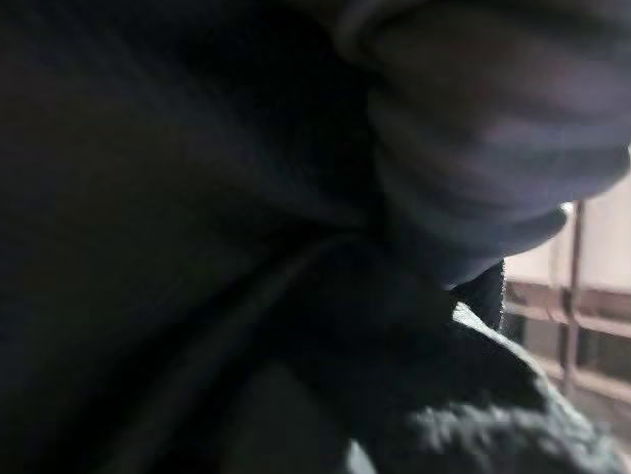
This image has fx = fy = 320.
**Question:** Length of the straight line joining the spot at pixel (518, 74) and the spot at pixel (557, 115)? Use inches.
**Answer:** Roughly 0.5 inches in a straight line.

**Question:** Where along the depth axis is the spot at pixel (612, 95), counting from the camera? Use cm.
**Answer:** It's 6.6 centimeters away.

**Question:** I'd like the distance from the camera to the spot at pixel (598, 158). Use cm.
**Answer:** It's 7.6 centimeters away.

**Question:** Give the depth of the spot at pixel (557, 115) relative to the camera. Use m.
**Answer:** Roughly 0.068 meters.

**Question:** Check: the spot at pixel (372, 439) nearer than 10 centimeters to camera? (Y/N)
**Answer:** Y

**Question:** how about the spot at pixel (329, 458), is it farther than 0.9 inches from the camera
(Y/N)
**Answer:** Y

